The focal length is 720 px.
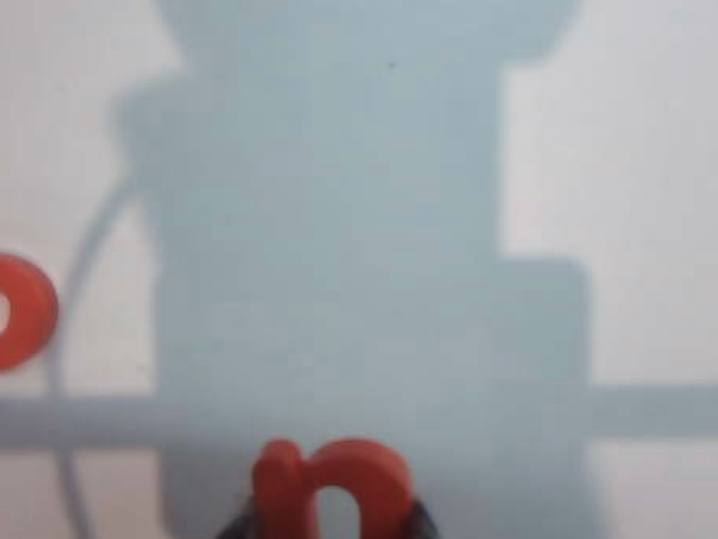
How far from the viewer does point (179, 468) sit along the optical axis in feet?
0.539

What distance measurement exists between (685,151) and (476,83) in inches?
1.87

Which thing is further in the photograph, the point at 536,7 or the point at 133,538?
the point at 133,538

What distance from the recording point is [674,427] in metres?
0.162

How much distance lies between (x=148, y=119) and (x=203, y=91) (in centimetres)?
1.3

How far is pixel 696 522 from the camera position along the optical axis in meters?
0.166

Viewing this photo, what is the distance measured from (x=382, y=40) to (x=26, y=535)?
133 millimetres

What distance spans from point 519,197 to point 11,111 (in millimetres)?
106

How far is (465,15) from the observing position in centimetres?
14.6

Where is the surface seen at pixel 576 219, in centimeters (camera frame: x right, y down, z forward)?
(4.7, -1.1, 15.4)

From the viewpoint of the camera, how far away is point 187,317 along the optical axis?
0.158 m

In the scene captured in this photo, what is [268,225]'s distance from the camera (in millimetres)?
154

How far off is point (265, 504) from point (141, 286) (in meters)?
0.076

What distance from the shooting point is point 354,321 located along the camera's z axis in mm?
158

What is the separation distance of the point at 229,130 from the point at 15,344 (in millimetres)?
64

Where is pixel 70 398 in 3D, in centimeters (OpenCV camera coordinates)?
(-6.2, 2.8, 16.2)

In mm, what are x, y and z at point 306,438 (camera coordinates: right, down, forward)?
(-11, 37, 163)

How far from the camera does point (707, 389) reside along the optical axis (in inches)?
6.31

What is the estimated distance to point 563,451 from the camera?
0.163m
